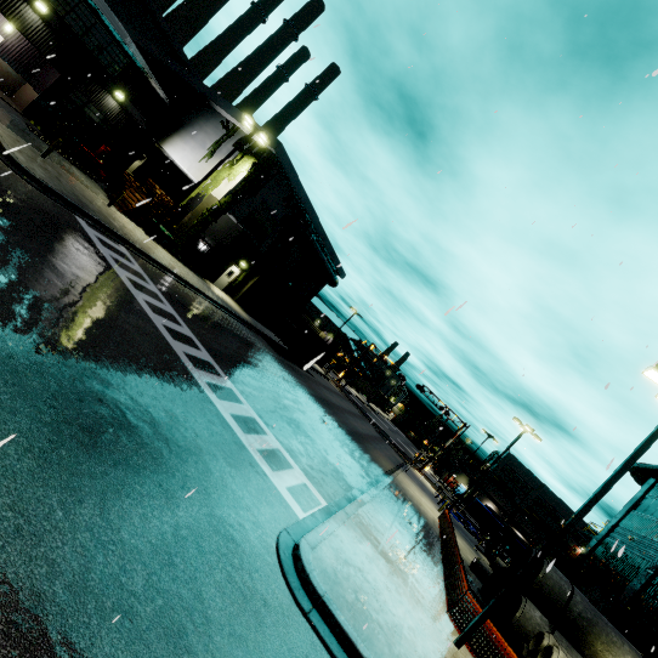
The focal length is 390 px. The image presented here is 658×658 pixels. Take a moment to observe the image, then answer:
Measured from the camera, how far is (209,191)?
2704 cm

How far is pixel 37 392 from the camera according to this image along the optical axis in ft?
19.2

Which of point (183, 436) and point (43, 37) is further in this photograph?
point (43, 37)

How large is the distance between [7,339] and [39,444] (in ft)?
7.35

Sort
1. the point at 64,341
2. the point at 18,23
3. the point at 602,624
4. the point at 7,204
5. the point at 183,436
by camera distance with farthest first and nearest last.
1. the point at 18,23
2. the point at 602,624
3. the point at 7,204
4. the point at 183,436
5. the point at 64,341

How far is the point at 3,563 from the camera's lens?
3714 millimetres

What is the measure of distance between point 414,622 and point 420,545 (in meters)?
8.21

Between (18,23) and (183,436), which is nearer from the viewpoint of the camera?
(183,436)

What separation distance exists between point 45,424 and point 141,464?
5.43 ft

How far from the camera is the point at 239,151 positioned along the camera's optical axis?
27426mm

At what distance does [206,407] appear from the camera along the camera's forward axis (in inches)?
429

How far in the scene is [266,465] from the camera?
11.1m

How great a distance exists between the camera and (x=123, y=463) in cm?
621

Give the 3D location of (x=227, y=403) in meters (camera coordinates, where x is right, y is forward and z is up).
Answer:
(-3.28, 12.55, -2.38)

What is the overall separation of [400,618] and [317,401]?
807 inches

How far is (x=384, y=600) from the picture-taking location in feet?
31.8

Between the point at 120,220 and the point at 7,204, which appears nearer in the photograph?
the point at 7,204

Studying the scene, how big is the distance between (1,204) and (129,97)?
2158 cm

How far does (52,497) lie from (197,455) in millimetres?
3717

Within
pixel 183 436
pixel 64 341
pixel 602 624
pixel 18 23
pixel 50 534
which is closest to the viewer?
pixel 50 534

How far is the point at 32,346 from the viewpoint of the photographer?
660cm

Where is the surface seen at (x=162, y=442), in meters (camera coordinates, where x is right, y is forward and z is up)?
(-3.27, 7.61, -2.20)

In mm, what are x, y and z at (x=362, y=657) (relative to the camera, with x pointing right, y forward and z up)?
(563, 6956, -5664)
